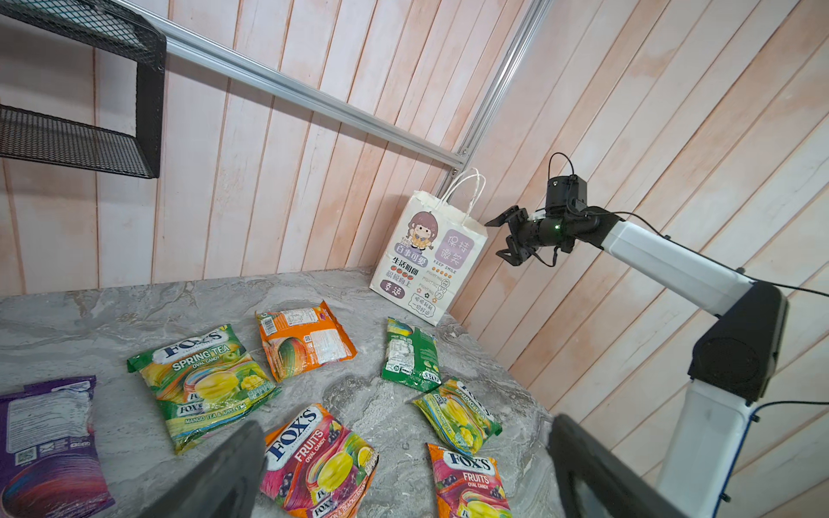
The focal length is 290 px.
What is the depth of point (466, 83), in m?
0.747
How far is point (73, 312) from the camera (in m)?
0.417
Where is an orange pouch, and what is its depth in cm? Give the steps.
Position in the image: (306, 340)
Endpoints: (264, 349), (340, 325)
Size in pixels = √((340 − 264)² + (349 − 325)²) = 80 px
Real size ≈ 13.9 cm
Depth = focal length × real size ÷ size in pixels = 290 × 13.9 ÷ 80 = 50.4 cm
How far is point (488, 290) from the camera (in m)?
0.876
